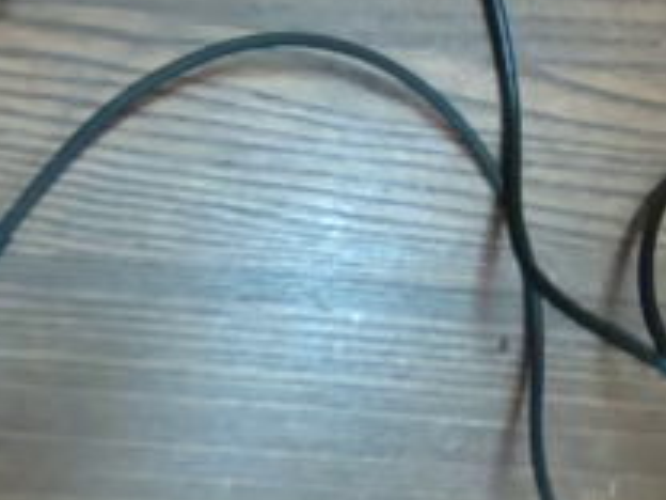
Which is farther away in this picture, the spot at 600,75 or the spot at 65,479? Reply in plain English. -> Of the spot at 600,75 and the spot at 65,479, the one sitting further away is the spot at 600,75.
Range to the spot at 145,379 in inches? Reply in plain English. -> The spot at 145,379 appears at a camera distance of 11.8 inches.
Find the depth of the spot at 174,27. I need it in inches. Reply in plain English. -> Along the camera's viewing axis, the spot at 174,27 is 12.4 inches out.
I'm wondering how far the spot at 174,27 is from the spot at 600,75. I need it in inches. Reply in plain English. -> As the crow flies, the spot at 600,75 to the spot at 174,27 is 5.4 inches.
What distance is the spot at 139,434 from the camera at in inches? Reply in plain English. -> The spot at 139,434 has a depth from the camera of 11.7 inches.
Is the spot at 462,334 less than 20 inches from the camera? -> Yep
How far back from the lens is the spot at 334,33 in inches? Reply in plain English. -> The camera sees the spot at 334,33 at a depth of 12.8 inches.
